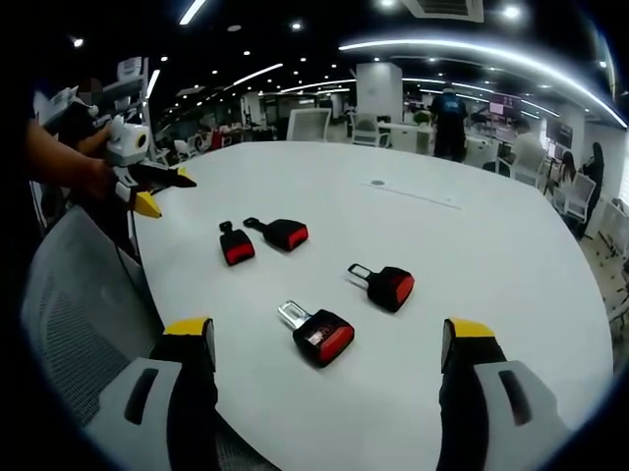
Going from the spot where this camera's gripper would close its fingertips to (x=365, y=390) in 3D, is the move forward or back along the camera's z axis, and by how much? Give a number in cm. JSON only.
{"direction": "forward", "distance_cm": 2.7}

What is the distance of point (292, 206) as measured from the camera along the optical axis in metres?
0.50

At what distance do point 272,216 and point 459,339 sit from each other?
0.43 meters

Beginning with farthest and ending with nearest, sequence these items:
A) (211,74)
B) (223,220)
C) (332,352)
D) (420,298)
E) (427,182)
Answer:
(211,74) > (427,182) > (223,220) > (420,298) > (332,352)

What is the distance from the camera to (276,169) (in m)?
0.81

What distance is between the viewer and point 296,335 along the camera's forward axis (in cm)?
19.1

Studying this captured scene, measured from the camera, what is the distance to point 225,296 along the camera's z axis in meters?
0.26

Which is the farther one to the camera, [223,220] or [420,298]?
[223,220]

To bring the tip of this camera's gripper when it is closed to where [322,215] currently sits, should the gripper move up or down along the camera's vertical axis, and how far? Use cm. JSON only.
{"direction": "up", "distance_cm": 9.9}

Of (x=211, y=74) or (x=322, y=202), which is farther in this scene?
(x=211, y=74)

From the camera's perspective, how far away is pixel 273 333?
0.707ft

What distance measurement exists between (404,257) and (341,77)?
265.77 inches

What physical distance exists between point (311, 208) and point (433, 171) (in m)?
0.59

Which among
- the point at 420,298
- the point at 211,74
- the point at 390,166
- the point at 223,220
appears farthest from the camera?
the point at 211,74

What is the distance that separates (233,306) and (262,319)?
0.162ft

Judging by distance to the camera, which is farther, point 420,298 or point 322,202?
point 322,202

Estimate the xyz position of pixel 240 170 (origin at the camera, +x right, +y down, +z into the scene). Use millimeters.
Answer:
(-367, -289, 881)

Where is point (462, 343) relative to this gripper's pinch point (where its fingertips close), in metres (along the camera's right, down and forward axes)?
(0.063, -0.010, -0.056)

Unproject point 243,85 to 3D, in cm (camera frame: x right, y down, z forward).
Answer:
(-247.7, -476.8, 515.9)

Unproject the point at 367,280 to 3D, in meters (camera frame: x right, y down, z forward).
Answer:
(0.062, 0.062, 0.262)

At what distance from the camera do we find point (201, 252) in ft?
1.17

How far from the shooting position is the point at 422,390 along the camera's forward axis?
0.460 feet

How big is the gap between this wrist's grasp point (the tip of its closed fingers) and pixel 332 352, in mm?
76

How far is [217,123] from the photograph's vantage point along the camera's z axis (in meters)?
5.29

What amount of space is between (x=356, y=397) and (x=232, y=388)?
12.3cm

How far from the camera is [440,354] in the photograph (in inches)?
6.65

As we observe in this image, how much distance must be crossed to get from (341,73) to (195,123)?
4.78 m
